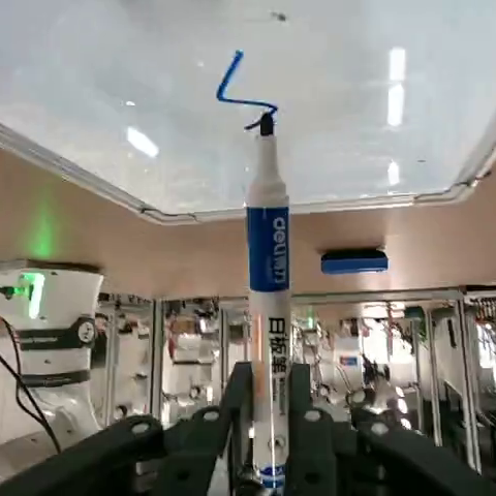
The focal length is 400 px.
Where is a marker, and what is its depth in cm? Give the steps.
Location: (267, 202)
Edge pixels: (249, 303), (289, 302)
Apparent size = sqrt((289 - 249)^2 + (303 - 302)^2) = 40 px
Actual size: about 1.3 cm
Depth = focal length * actual size / apparent size = 400 * 1.3 / 40 = 13.0 cm
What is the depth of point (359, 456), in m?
0.100
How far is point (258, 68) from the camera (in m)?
0.179
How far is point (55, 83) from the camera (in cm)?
18.2
